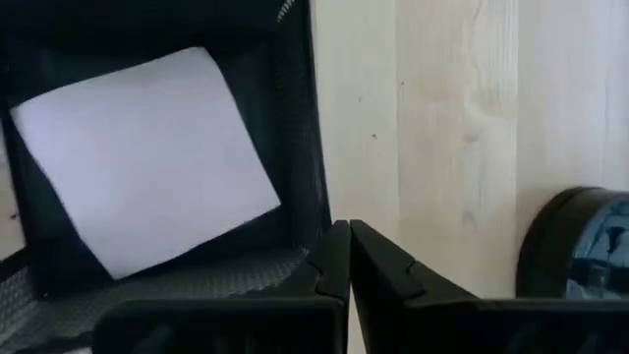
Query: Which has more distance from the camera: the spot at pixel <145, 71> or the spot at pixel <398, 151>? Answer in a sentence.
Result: The spot at pixel <398, 151> is farther.
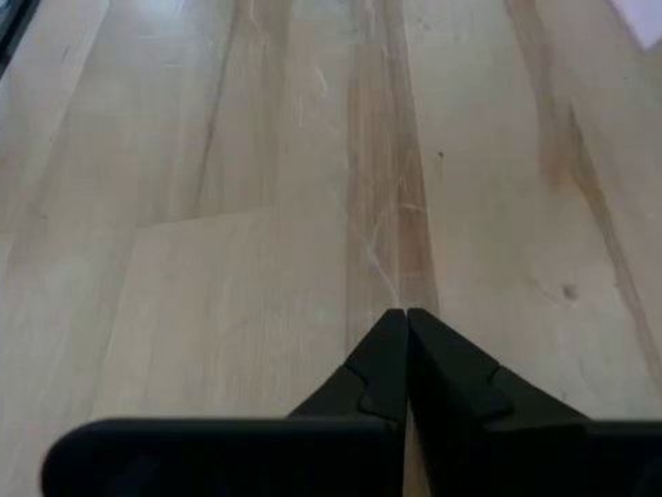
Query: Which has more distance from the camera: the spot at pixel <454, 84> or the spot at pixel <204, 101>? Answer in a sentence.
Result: The spot at pixel <204, 101> is farther.
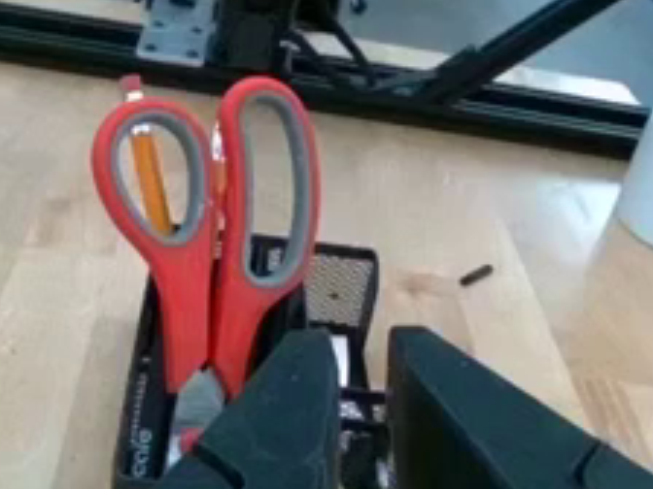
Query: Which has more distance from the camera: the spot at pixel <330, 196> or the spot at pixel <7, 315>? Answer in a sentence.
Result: The spot at pixel <330, 196> is farther.
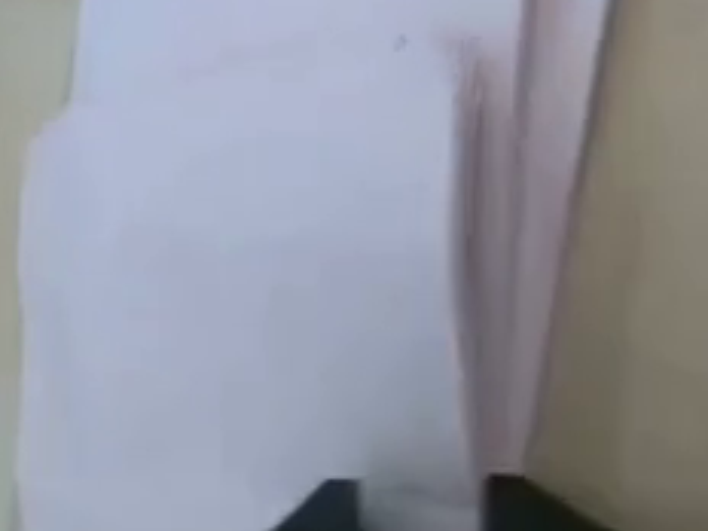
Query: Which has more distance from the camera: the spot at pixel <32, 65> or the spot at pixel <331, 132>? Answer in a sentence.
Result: The spot at pixel <32, 65> is farther.
